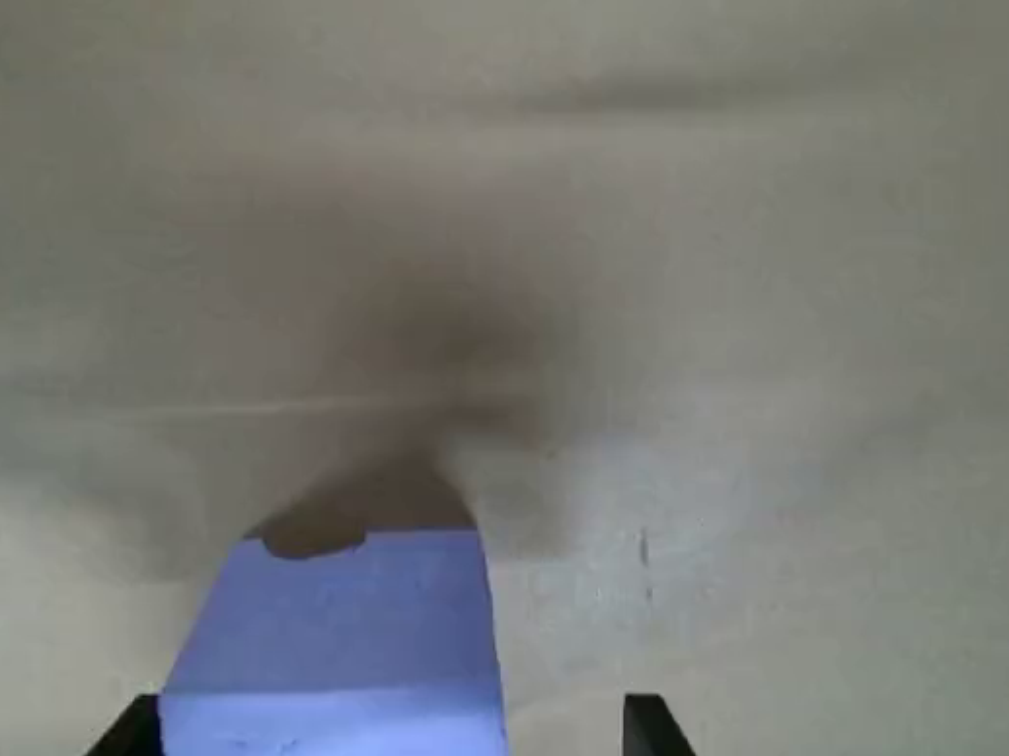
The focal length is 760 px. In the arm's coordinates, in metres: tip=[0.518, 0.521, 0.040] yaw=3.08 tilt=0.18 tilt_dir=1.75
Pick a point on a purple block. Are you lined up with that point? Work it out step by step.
Purple block: pixel (339, 725)
Where the gripper would land: (407, 700)
Error right in the image ≈ -0.010 m
Error up in the image ≈ 0.018 m (as if seen from straight overhead; perspective puts the point's pixel below the landing spot)
Image right, in the arm's axes = (cos(yaw), sin(yaw)) = (cos(3.08), sin(3.08)) = (-0.998, 0.062)
Image up, in the arm's axes = (-sin(yaw), cos(yaw)) = (-0.062, -0.998)
Move = error right * image right + error up * image up = -0.010 * (-0.998, 0.062) + 0.018 * (-0.062, -0.998) = (0.009, -0.019) m
Target = tip + move = (0.518, 0.521) + (0.009, -0.019) = (0.527, 0.502) m
Distance to move = sqrt(0.009^2 + (-0.019)^2) = 0.021 m
Lined up (within 0.02 m)? 0.021 >= 0.02, so no
